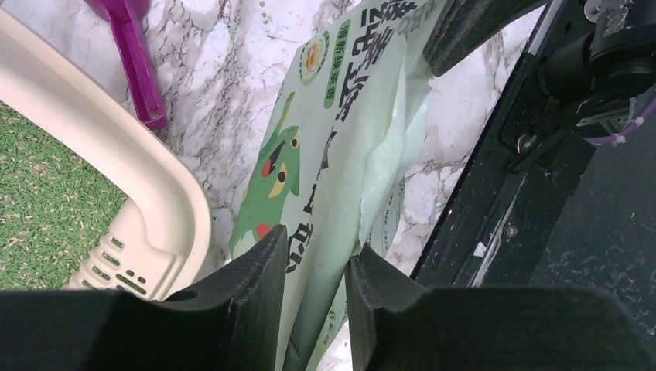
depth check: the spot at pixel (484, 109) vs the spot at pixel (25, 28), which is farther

the spot at pixel (484, 109)

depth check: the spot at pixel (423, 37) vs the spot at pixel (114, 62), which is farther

the spot at pixel (114, 62)

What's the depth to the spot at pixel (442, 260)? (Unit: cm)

36.7cm

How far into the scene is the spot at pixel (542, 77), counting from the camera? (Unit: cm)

37.0cm

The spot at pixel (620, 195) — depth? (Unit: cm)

39.4cm

